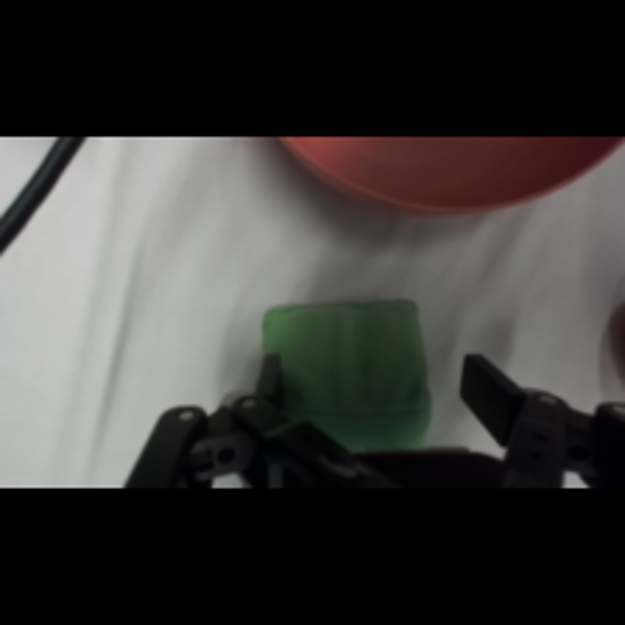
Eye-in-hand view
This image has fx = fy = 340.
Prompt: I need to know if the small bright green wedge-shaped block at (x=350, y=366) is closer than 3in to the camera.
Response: no

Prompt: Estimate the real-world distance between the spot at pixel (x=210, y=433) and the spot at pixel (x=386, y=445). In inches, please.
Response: ~3.2in

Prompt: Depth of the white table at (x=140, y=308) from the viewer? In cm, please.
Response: ~18.2cm

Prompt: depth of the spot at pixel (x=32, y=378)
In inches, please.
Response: ~7.2in

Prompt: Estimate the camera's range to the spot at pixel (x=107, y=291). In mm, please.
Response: ~182mm

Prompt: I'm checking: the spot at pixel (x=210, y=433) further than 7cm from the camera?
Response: yes

